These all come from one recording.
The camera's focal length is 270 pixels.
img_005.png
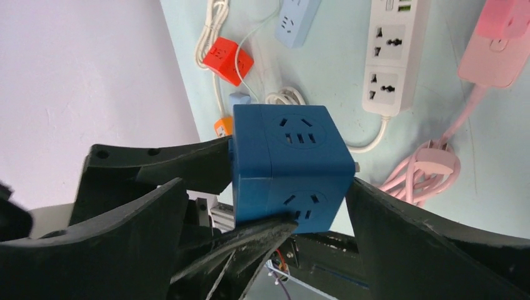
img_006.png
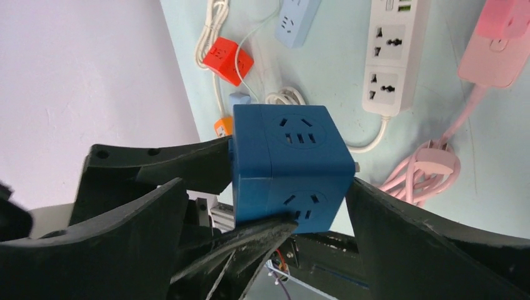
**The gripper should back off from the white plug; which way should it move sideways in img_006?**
left

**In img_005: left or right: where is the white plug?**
right

